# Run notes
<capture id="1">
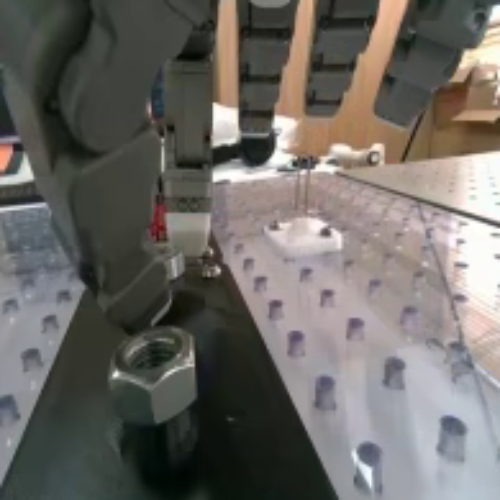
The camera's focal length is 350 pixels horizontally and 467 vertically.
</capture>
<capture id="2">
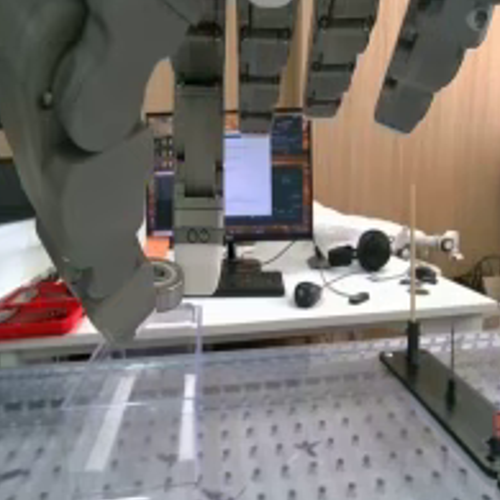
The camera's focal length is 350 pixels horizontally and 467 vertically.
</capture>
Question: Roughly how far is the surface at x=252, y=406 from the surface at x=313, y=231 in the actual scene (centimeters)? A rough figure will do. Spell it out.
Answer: eighty-six centimetres

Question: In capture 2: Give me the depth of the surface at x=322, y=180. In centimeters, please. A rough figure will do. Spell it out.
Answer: two hundred sixty centimetres

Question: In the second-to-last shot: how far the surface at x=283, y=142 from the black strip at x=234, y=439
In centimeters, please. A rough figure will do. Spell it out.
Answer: one hundred twelve centimetres

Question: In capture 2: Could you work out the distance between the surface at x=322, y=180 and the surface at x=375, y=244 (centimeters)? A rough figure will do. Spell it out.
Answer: one hundred fifty-three centimetres

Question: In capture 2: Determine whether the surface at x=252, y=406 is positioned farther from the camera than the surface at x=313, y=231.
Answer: no

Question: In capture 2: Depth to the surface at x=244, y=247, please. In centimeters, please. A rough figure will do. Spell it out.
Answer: one hundred forty-two centimetres

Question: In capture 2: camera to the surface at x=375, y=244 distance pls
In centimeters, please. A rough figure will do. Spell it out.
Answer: one hundred twelve centimetres

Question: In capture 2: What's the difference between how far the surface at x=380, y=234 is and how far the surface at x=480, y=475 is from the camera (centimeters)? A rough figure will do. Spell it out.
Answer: eighty-four centimetres

